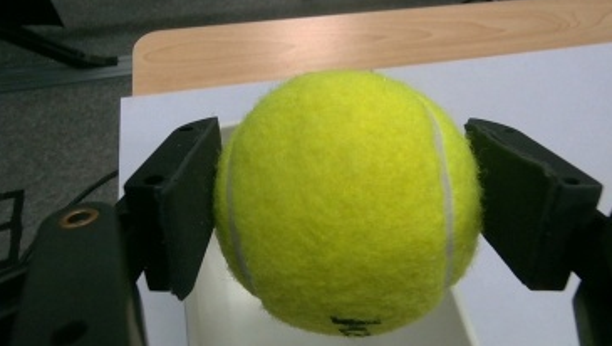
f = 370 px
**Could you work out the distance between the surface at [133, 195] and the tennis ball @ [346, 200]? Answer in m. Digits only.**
0.043

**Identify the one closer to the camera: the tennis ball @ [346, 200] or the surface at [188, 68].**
tennis ball @ [346, 200]

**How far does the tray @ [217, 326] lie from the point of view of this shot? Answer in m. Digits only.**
0.198

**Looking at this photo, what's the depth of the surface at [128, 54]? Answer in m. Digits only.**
1.234

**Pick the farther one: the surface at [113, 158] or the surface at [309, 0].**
surface at [309, 0]

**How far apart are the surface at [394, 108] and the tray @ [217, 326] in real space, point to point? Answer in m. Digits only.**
0.174

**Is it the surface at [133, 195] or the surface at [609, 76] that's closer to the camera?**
surface at [133, 195]

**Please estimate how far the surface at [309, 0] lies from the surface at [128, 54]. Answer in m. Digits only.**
0.703

